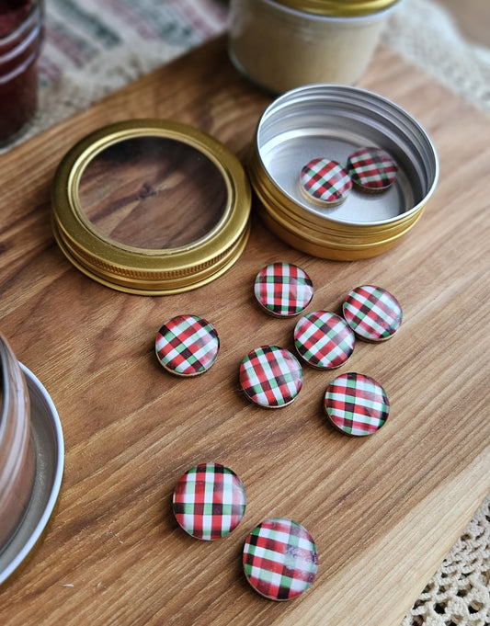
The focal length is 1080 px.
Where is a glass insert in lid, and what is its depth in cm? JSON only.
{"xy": [152, 193], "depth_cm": 37.2}
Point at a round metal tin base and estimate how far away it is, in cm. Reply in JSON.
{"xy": [337, 142], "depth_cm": 39.3}
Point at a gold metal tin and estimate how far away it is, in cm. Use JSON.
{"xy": [138, 258], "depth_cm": 34.6}
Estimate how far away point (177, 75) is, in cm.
41.2
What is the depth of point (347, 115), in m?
0.39
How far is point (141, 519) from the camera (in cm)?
31.4
